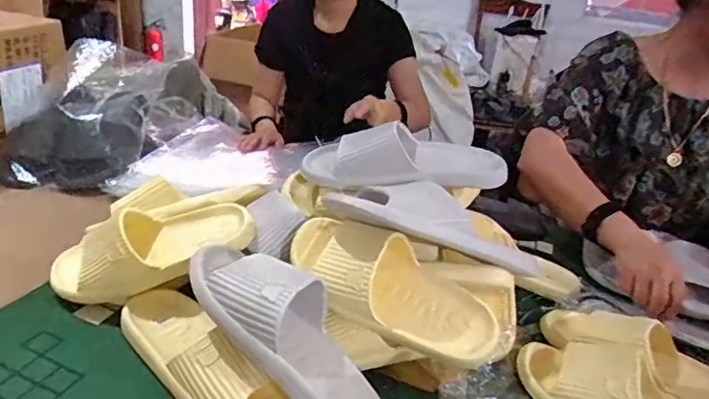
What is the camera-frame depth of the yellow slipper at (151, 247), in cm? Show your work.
Edge pixels: (52, 290), (237, 205)
Physical size across the line of sight ≈ 25.3 cm
Size in pixels = sqrt((237 - 52)^2 + (290 - 205)^2) = 204 px
Focal length ≈ 520 px
Distance from the camera = focal length * physical size / size in pixels = 520 * 25.3 / 204 = 64.5 cm
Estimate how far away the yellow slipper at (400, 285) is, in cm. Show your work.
Edge pixels: (290, 252), (515, 330)
Physical size across the line of sight ≈ 27.5 cm
Size in pixels = sqrt((515 - 290)^2 + (330 - 252)^2) = 238 px
Distance from the camera = focal length * physical size / size in pixels = 520 * 27.5 / 238 = 60.1 cm
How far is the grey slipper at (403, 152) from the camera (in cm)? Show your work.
Edge pixels: (301, 161), (504, 160)
Physical size across the line of sight ≈ 27.7 cm
Size in pixels = sqrt((504 - 301)^2 + (161 - 160)^2) = 203 px
Distance from the camera = focal length * physical size / size in pixels = 520 * 27.7 / 203 = 71.0 cm
